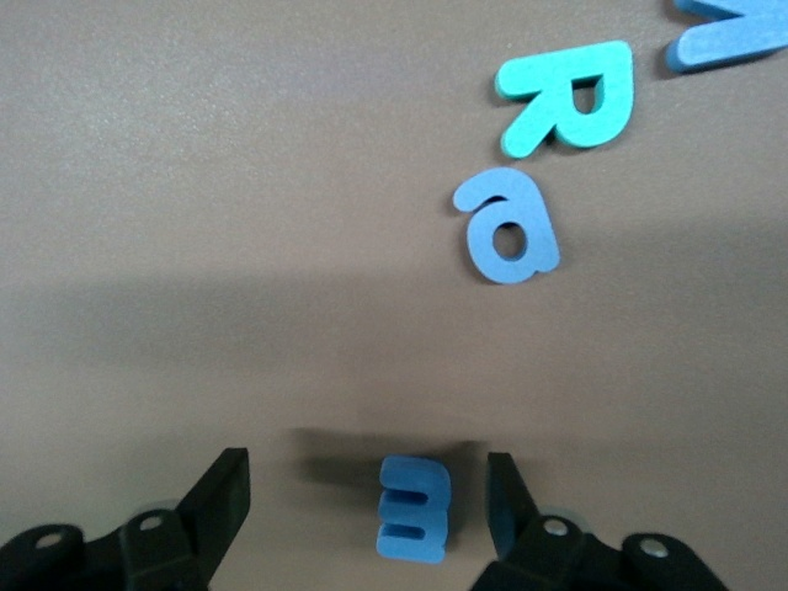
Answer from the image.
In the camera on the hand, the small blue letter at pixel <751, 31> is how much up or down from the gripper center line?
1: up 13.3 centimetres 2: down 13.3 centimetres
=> 1: up 13.3 centimetres
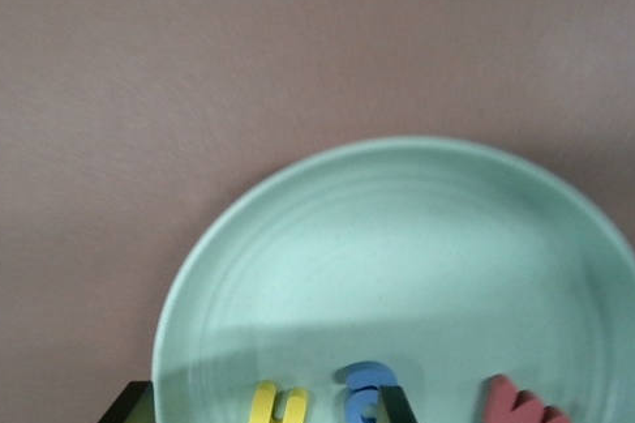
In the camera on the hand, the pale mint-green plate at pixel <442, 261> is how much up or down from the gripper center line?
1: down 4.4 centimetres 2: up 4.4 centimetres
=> 2: up 4.4 centimetres
